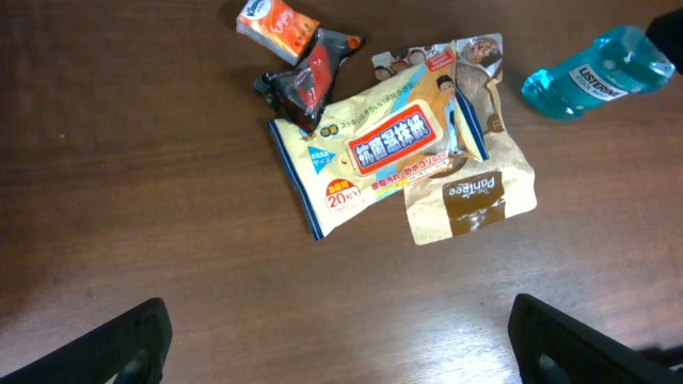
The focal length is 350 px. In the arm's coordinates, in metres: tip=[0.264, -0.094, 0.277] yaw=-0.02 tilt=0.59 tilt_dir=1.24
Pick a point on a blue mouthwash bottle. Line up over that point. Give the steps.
Blue mouthwash bottle: at (630, 62)
Going straight down, the gripper lands at: (286, 249)
Error right in the picture ≈ 0.315 m
Error up in the picture ≈ 0.184 m
Picture right, in the arm's axes = (cos(yaw), sin(yaw)) = (cos(-0.02), sin(-0.02)) = (1.000, -0.020)
Picture up, in the arm's axes = (-sin(yaw), cos(yaw)) = (0.020, 1.000)
Move = error right * picture right + error up * picture up = 0.315 * (1.000, -0.020) + 0.184 * (0.020, 1.000) = (0.319, 0.178) m
Goal = tip + move = (0.264, -0.094) + (0.319, 0.178) = (0.583, 0.084) m
Distance to move = sqrt(0.319^2 + 0.178^2) = 0.365 m
Lined up to begin with (within 0.02 m)? 0.365 >= 0.02, so no
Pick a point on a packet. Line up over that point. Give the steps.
Packet: at (275, 26)
Going straight down, the gripper lands at: (286, 249)
Error right in the picture ≈ -0.019 m
Error up in the picture ≈ 0.231 m
Picture right, in the arm's axes = (cos(yaw), sin(yaw)) = (cos(-0.02), sin(-0.02)) = (1.000, -0.020)
Picture up, in the arm's axes = (-sin(yaw), cos(yaw)) = (0.020, 1.000)
Move = error right * picture right + error up * picture up = -0.019 * (1.000, -0.020) + 0.231 * (0.020, 1.000) = (-0.014, 0.231) m
Goal = tip + move = (0.264, -0.094) + (-0.014, 0.231) = (0.250, 0.137) m
Distance to move = sqrt((-0.014)^2 + 0.231^2) = 0.231 m
Lined up to begin with (within 0.02 m)? 0.231 >= 0.02, so no
